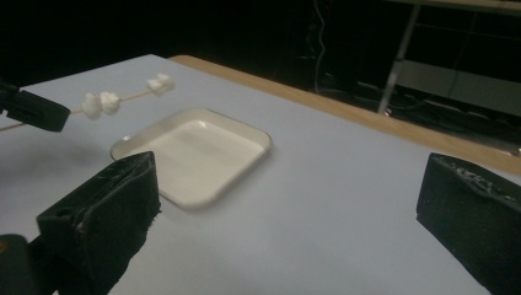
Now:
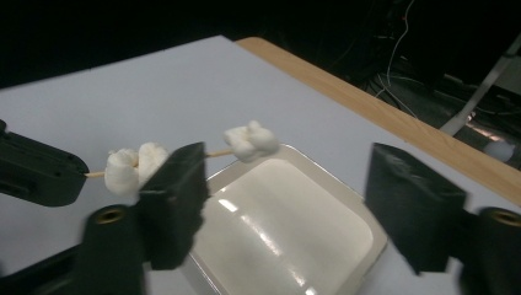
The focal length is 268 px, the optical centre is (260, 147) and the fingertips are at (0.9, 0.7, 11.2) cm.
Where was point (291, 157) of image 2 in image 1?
[207, 117]
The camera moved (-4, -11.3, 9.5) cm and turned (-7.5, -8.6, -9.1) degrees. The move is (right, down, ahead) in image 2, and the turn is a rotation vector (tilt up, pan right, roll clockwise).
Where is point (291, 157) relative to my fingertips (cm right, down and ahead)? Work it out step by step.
Match in image 1: (207, 117)
Lens distortion: small
With the camera's turn undone = (207, 117) rotated by (7.5, 8.6, 9.1) degrees = (255, 77)
Parallax in y = 77 - 157 = -80 px
Pixels from centre = 77 - 147 = -70 px
Depth = (focal length × move down - pixels from centre × move ahead) / parallax = (268 × (-11.3) - (-70) × 9.5) / (-80) = (-3028.4 - (-665)) / (-80) = -2363.4 / (-80) = 29.5 cm
Right of the camera = (x - centre x) × depth / focal length = (291 - 260) × 29.5 / 268 = 3.4 cm
Down from the camera = (y - centre y) × depth / focal length = (157 - 147) × 29.5 / 268 = 1.1 cm
From the fingertips = (right, down, depth) - fingertips = (3.4, 1.1, 29.5) - (0.9, 0.7, 11.2) = (2.5, 0.4, 18.3) cm
If I closed now, would that point be between the fingertips? no
